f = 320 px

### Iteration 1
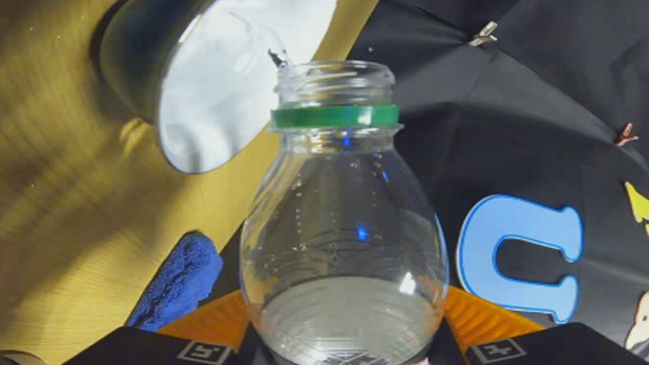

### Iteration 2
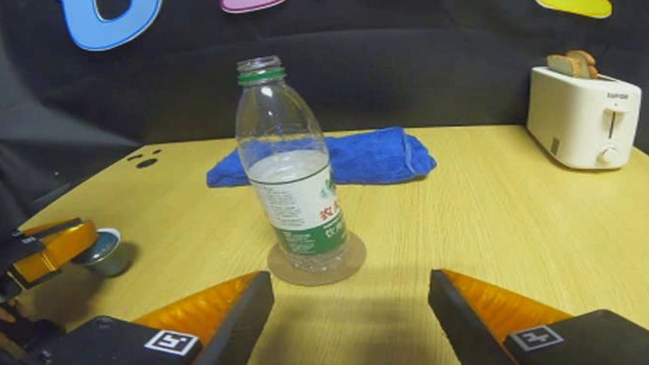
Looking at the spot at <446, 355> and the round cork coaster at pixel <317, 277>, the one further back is the round cork coaster at pixel <317, 277>.
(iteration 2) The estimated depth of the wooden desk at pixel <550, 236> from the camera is 29 centimeters.
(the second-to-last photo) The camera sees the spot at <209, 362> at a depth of 7 centimeters.
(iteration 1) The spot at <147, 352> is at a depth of 7 centimeters.
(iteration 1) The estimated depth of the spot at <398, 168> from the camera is 9 centimeters.
